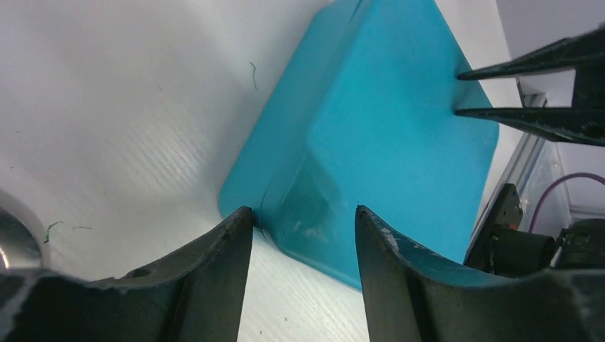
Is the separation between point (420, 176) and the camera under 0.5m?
yes
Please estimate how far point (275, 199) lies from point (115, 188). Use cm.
about 8.2cm
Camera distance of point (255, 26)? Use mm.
about 196mm
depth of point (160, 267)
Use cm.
about 7.7cm
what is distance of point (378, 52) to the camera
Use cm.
about 17.5cm
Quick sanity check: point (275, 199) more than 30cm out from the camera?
no
